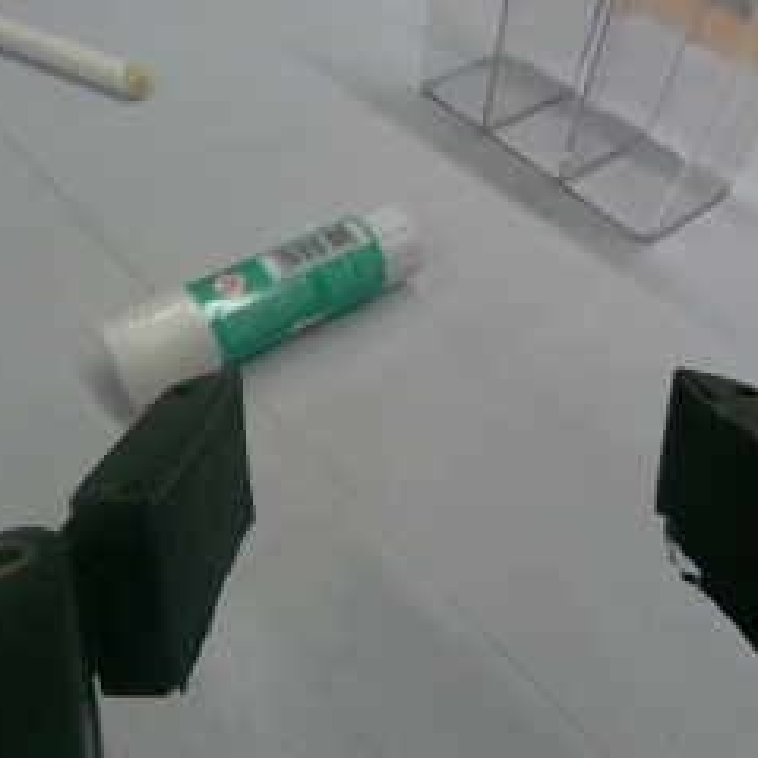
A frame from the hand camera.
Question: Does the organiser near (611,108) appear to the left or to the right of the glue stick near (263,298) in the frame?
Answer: Right

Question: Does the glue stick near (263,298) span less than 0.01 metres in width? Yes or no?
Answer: No

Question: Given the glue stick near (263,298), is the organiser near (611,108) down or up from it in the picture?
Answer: Up

